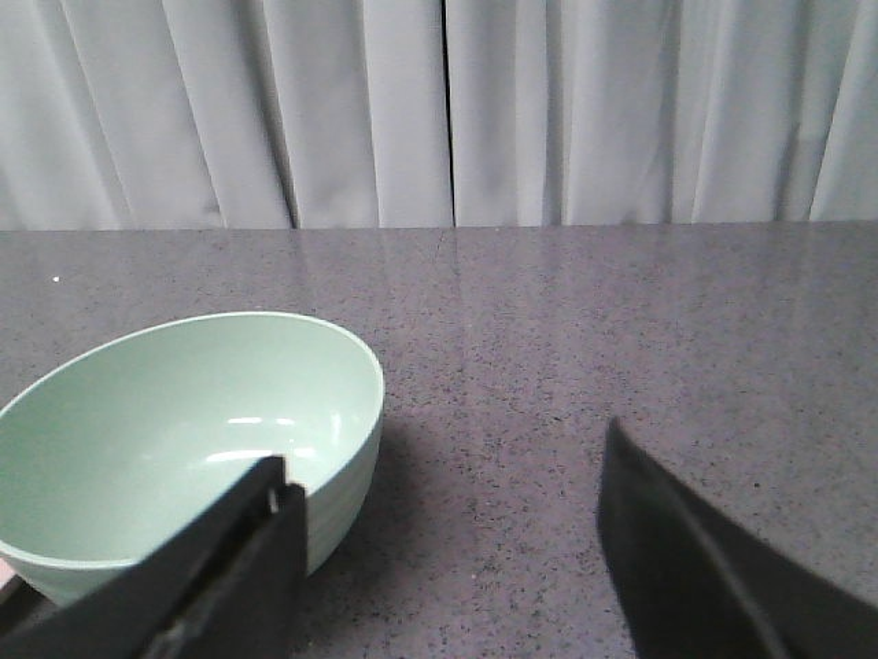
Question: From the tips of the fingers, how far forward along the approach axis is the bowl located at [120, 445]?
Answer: 25.4 cm

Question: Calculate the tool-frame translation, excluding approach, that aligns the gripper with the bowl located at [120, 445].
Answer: left by 19.3 cm, down by 14.6 cm

